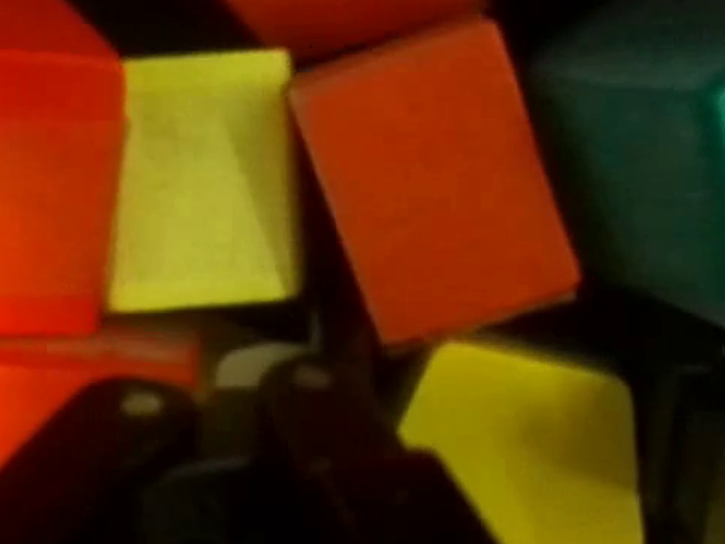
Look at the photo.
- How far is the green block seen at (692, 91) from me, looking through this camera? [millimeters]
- approximately 122 mm
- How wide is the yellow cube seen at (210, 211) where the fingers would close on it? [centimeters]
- approximately 2.3 cm
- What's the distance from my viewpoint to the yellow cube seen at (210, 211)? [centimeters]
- approximately 14.4 cm
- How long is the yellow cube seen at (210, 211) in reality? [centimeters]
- approximately 3.3 cm
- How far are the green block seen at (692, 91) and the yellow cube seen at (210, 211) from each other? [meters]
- approximately 0.061 m
